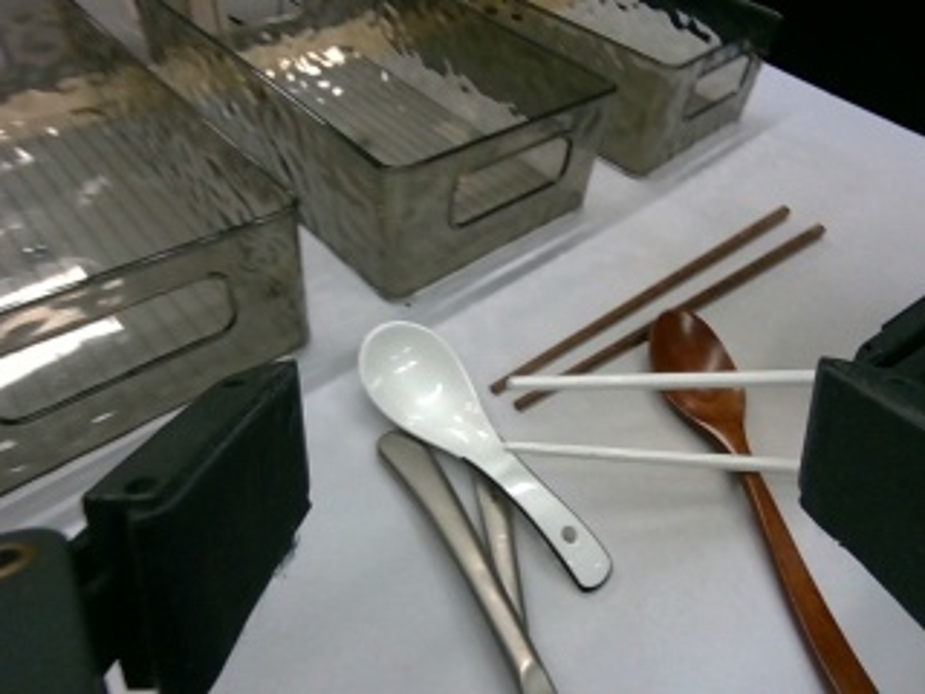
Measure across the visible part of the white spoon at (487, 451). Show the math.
Real span: about 13.5 cm
Endpoints: (369, 333), (608, 572)
Apparent span = sqrt((608 - 369)^2 + (572 - 333)^2) = 338 px
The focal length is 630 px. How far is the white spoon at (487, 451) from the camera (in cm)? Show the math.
Distance = focal length * real span / apparent span = 630 * 13.5 / 338 = 25.2 cm
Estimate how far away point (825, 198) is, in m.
0.433
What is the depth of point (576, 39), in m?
0.393
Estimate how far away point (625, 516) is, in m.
0.249
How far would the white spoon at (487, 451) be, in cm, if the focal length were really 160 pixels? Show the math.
Distance = focal length * real span / apparent span = 160 * 13.5 / 338 = 6.4 cm
